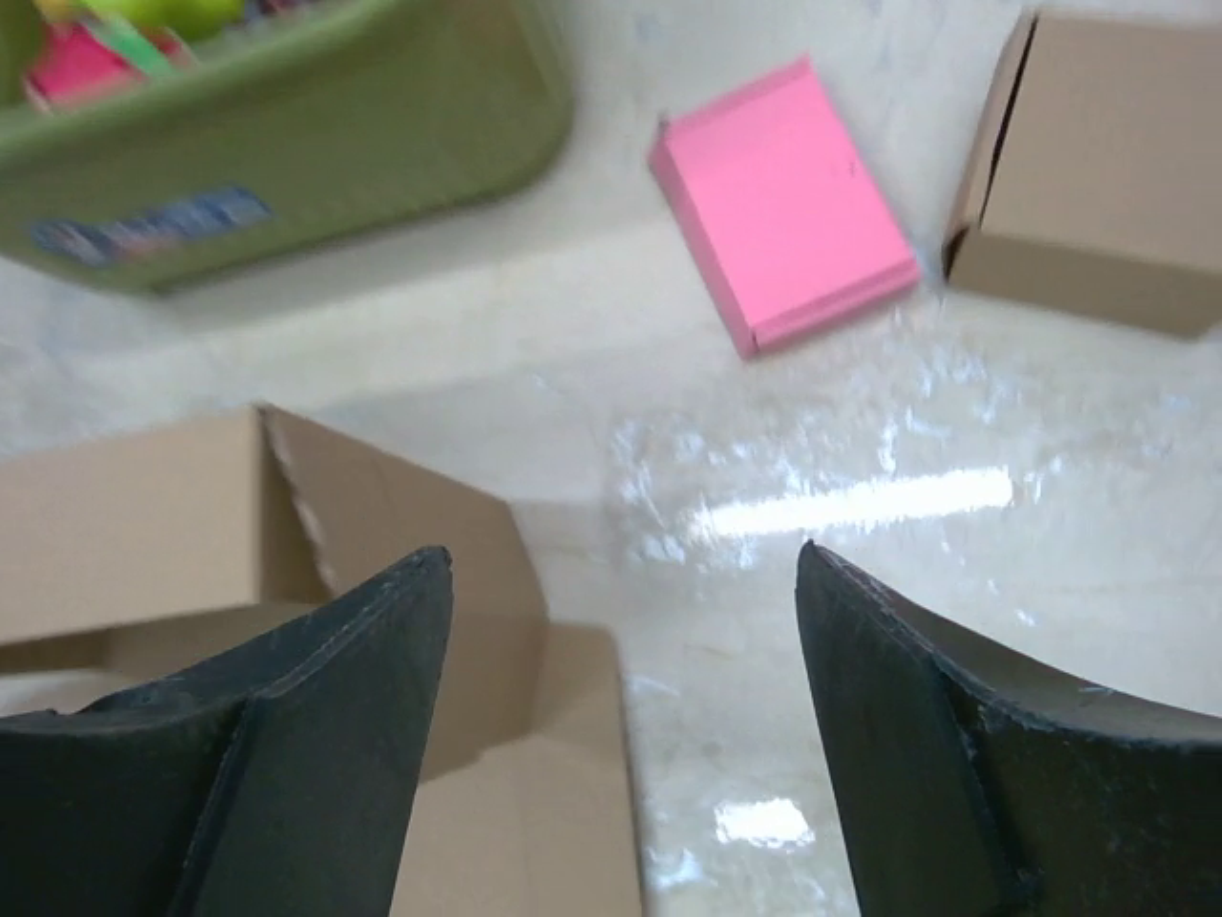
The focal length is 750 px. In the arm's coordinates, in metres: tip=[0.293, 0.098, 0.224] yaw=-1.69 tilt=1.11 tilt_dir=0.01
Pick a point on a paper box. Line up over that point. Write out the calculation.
Paper box: at (134, 516)
Going straight down, the gripper lands at: (737, 606)
Gap right in the picture ≈ -0.164 m
Gap up in the picture ≈ 0.020 m
Picture right, in the arm's axes = (cos(yaw), sin(yaw)) = (cos(-1.69), sin(-1.69)) = (-0.119, -0.993)
Picture up, in the arm's axes = (-sin(yaw), cos(yaw)) = (0.993, -0.119)
Move = gap right × picture right + gap up × picture up = -0.164 × (-0.119, -0.993) + 0.020 × (0.993, -0.119) = (0.039, 0.160) m
Target = tip + move = (0.293, 0.098) + (0.039, 0.160) = (0.332, 0.258) m
Length of the move = √(0.039² + 0.160²) = 0.165 m
Lined up to begin with (within 0.02 m)? 0.165 ≥ 0.02, so no
